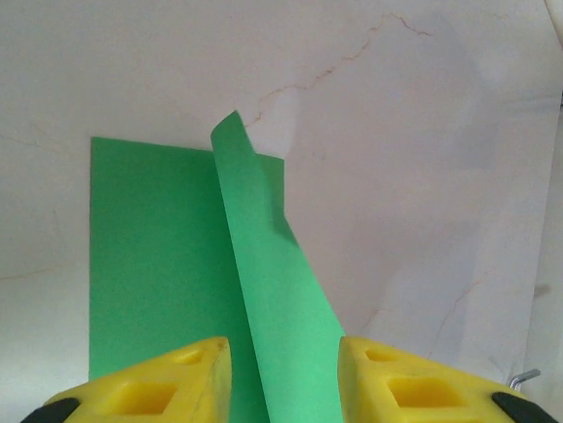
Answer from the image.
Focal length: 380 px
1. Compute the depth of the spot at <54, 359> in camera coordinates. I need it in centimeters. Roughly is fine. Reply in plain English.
Roughly 13 cm.
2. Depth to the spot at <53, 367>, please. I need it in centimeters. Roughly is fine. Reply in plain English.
It's roughly 13 cm from the lens.
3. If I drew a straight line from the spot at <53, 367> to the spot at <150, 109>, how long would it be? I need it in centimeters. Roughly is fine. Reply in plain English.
Roughly 10 cm in a straight line.
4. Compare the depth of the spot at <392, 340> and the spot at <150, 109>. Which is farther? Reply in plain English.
The spot at <392, 340>, I'd say.
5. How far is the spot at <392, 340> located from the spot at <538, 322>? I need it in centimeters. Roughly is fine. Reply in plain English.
approx 46 cm
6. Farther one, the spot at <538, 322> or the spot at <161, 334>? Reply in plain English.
Looks like the spot at <538, 322>.
